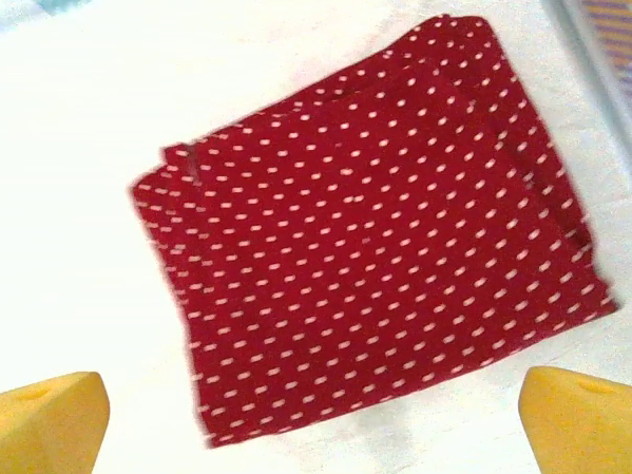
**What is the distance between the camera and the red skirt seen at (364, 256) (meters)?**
0.252

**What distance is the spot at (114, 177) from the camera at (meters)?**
0.327

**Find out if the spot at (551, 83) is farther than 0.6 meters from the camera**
No.

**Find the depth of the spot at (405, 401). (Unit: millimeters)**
274

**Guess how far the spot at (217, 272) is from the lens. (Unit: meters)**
0.252

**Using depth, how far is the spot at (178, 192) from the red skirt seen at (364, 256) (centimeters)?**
12.4

